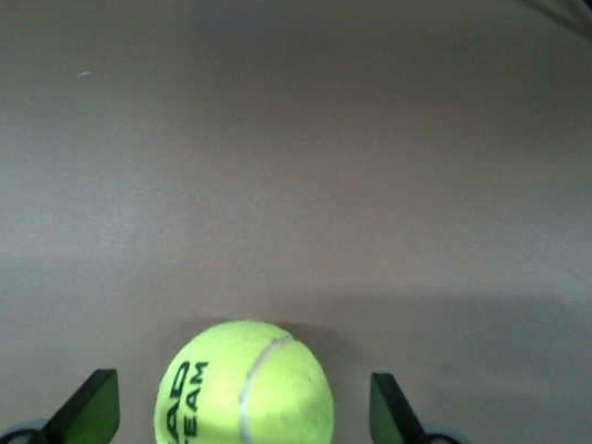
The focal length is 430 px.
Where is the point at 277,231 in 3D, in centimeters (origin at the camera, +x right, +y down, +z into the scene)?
(-0.9, 0.4, 20.1)

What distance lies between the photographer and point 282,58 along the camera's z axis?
0.691ft

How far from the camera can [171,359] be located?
195 mm

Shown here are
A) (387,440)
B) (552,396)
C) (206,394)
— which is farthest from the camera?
(552,396)

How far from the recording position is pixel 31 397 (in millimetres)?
193

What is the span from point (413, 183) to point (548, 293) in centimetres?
7.8

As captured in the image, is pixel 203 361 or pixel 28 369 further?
pixel 28 369

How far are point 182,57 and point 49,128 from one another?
0.07 metres

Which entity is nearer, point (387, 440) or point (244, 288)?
point (387, 440)

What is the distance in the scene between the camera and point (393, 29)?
0.21m

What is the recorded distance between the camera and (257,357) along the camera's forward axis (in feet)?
0.50

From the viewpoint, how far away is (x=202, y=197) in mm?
203

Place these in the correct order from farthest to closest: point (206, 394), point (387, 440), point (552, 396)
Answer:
point (552, 396)
point (206, 394)
point (387, 440)

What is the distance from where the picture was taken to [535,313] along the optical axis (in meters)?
0.20

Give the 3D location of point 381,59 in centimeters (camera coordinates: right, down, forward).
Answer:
(4.1, -7.9, 21.0)

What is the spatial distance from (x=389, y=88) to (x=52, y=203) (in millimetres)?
172

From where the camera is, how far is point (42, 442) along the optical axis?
0.10 m

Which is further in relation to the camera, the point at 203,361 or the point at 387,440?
the point at 203,361

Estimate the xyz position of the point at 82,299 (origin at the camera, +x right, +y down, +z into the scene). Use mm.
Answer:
(-101, 37, 198)

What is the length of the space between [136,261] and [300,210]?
81 mm

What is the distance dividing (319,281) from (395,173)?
62 mm

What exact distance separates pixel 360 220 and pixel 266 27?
0.11m

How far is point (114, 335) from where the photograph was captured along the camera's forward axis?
196 millimetres
